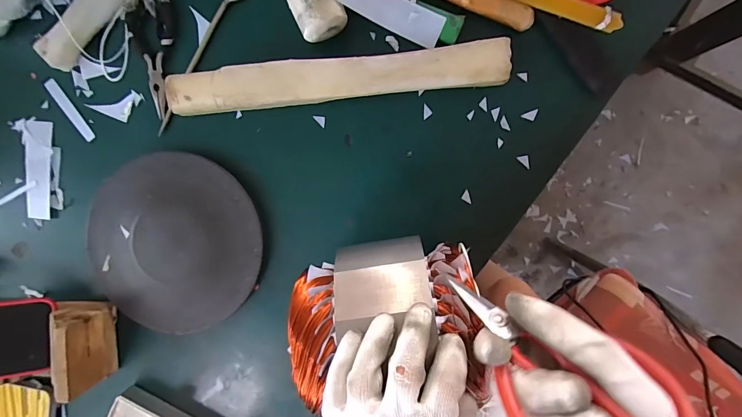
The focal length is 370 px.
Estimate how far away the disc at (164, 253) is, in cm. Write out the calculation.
Edges: (174, 151), (174, 334)
Physical span ≈ 20.3 cm
Apparent span = 334 − 151 = 183 px
Distance = focal length × physical span / apparent span = 370 × 20.3 / 183 = 41.0 cm
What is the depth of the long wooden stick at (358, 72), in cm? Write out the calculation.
Edges: (166, 95), (511, 60)
Physical span ≈ 34.6 cm
Apparent span = √((511 − 166)² + (95 − 60)²) = 347 px
Distance = focal length × physical span / apparent span = 370 × 34.6 / 347 = 36.9 cm
